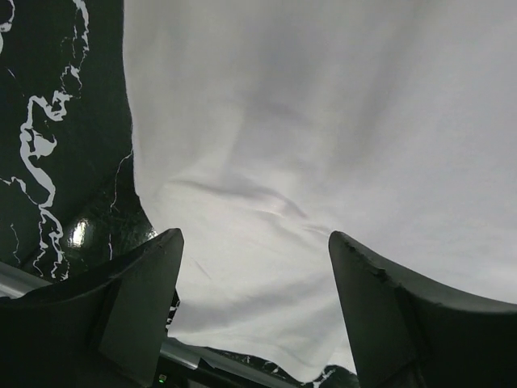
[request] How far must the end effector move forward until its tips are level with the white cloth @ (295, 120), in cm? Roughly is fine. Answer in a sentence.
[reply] The approach depth from the fingertips to the white cloth @ (295, 120) is about 5 cm.
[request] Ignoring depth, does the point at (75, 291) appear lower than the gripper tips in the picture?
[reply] Yes.
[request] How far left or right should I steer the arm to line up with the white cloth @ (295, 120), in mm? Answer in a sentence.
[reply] Compared with the fingertips, the white cloth @ (295, 120) sits off to the side by 20 mm to the right.
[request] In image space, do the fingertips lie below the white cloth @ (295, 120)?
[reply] Yes.
